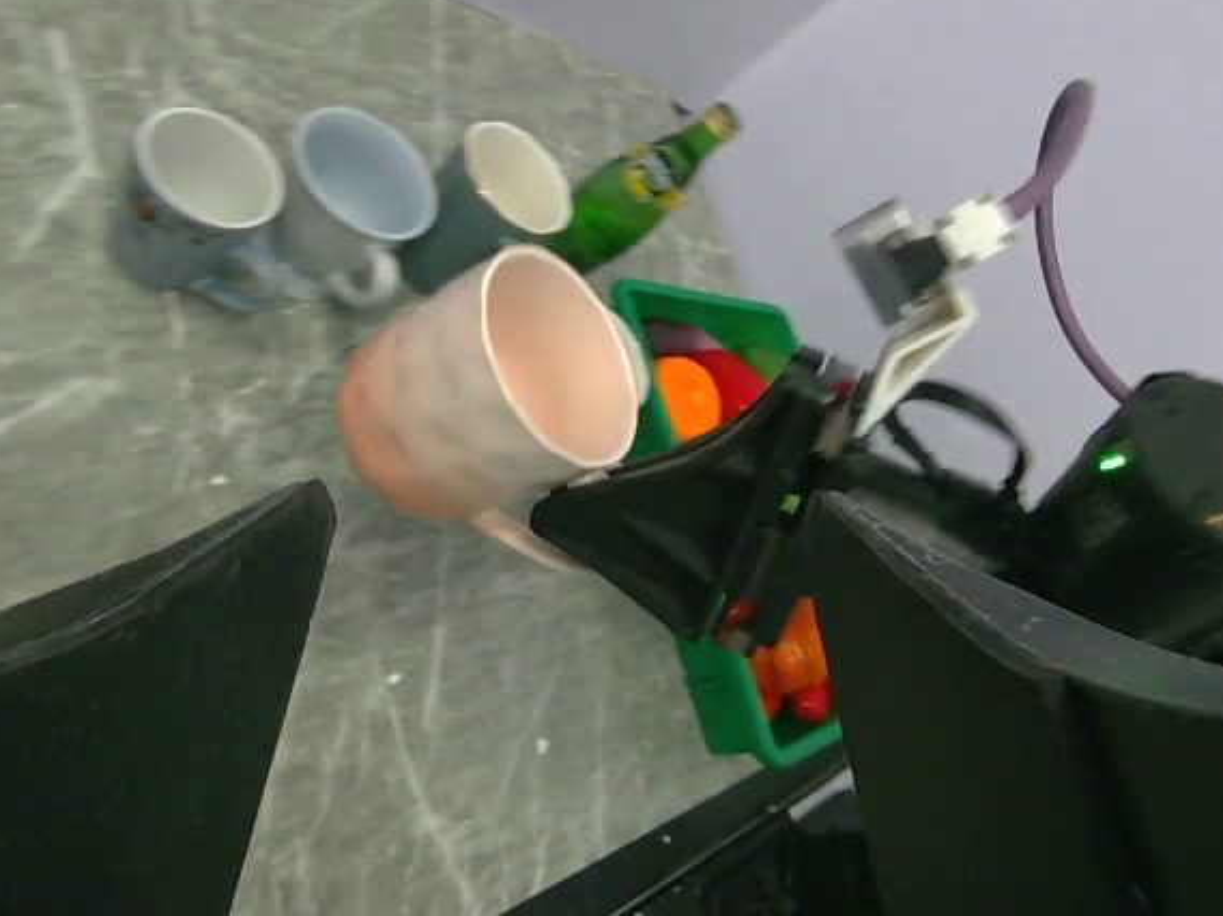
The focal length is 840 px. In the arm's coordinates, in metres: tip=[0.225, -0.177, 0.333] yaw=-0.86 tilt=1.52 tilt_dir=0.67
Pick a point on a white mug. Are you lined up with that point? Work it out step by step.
White mug: pixel (495, 390)
Where the gripper would land if it went straight down: (61, 775)
Offset right in the picture: about 0.040 m
Offset up in the picture: about 0.094 m
Picture right, in the arm's axes = (cos(yaw), sin(yaw)) = (cos(-0.86), sin(-0.86)) = (0.652, -0.758)
Picture up, in the arm's axes = (-sin(yaw), cos(yaw)) = (0.758, 0.652)
Move = offset right * picture right + offset up * picture up = 0.040 * (0.652, -0.758) + 0.094 * (0.758, 0.652) = (0.097, 0.031) m
New position = tip + move = (0.225, -0.177) + (0.097, 0.031) = (0.322, -0.146) m
Length of the move = sqrt(0.097^2 + 0.031^2) = 0.102 m
Lined up (within 0.02 m)? 0.102 >= 0.02, so no
